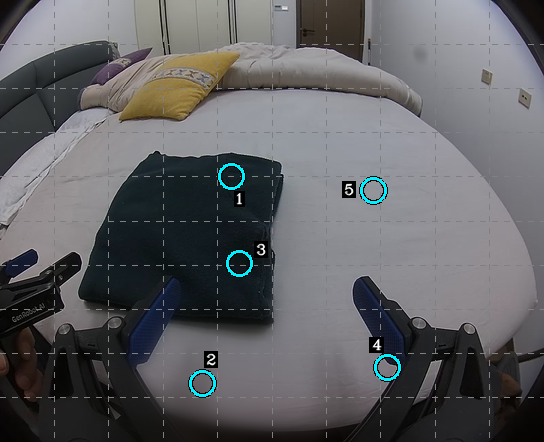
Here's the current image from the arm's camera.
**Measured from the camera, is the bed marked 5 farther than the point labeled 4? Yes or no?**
yes

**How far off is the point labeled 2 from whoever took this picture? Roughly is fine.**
around 126 mm

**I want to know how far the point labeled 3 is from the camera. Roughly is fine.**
around 177 mm

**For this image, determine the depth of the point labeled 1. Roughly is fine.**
around 260 mm

